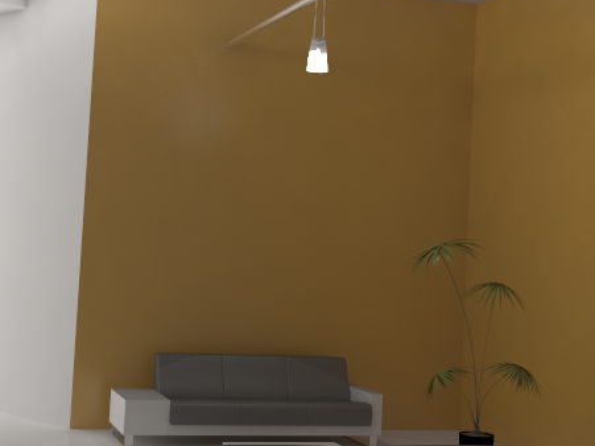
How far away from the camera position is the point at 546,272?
10822mm

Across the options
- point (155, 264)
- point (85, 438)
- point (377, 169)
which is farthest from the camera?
point (377, 169)

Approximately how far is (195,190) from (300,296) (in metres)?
1.50

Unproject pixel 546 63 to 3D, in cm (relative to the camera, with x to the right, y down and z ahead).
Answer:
(234, -150, 1099)

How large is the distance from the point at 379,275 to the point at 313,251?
758 millimetres

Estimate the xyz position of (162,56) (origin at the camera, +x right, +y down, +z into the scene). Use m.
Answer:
(-1.32, -1.63, 11.34)

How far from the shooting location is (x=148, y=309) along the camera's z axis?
37.1 feet

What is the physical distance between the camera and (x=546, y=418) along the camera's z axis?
1071 cm

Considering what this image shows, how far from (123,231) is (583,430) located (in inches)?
180

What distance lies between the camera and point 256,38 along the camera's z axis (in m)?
11.6

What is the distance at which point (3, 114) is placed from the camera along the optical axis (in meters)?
12.1

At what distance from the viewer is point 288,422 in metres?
10.6

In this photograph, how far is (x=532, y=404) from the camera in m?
11.0

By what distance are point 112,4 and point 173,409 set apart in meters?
3.90

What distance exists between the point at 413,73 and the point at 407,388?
326 centimetres

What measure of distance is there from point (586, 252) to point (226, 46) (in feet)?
13.2

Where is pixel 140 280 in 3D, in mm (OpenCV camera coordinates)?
(-1511, 549, 11269)

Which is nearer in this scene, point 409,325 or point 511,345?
point 511,345

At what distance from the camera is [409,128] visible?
1216cm

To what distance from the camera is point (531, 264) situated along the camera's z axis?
1111 centimetres

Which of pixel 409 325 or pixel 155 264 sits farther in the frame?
pixel 409 325

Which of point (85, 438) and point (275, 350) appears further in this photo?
point (275, 350)

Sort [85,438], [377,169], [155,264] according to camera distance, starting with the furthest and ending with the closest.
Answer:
[377,169] > [155,264] > [85,438]
